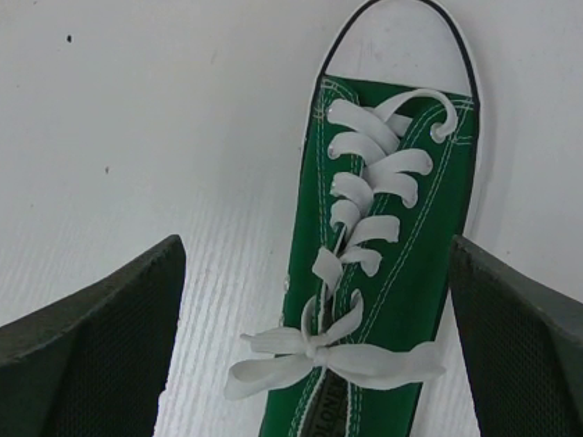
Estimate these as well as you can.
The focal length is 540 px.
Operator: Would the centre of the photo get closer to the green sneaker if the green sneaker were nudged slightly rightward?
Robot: No.
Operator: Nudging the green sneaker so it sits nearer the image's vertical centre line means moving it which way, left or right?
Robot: Left.
